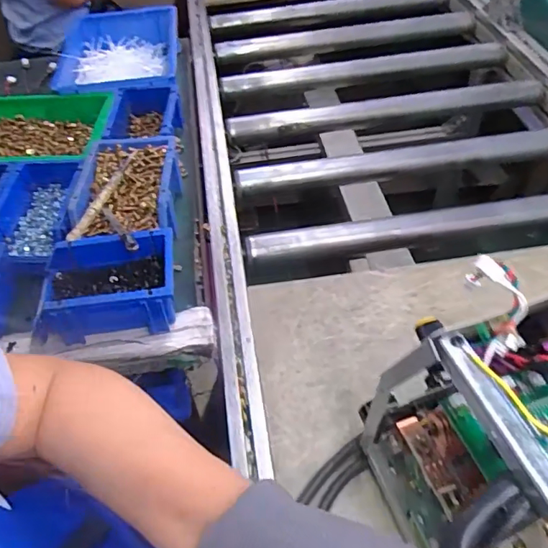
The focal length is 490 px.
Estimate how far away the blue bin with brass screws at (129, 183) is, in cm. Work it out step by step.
Opposite edges: (74, 190), (178, 189)
Physical size ≈ 14.1 cm
Size in the image = √((178 - 74)² + (190 - 189)²) = 104 px
Distance = focal length × physical size / size in the image = 490 × 14.1 / 104 = 66.4 cm
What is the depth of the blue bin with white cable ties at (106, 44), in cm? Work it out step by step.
Opposite edges: (59, 53), (178, 45)
Physical size ≈ 23.2 cm
Size in the image = √((178 - 59)² + (53 - 45)²) = 119 px
Distance = focal length × physical size / size in the image = 490 × 23.2 / 119 = 95.5 cm
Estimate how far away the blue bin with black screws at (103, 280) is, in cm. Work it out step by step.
Opposite edges: (42, 288), (173, 288)
Physical size ≈ 15.2 cm
Size in the image = 173 - 42 = 131 px
Distance = focal length × physical size / size in the image = 490 × 15.2 / 131 = 56.9 cm
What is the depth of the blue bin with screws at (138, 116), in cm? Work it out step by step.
Opposite edges: (106, 125), (182, 121)
Physical size ≈ 12.2 cm
Size in the image = √((182 - 106)² + (125 - 121)²) = 76 px
Distance = focal length × physical size / size in the image = 490 × 12.2 / 76 = 78.7 cm
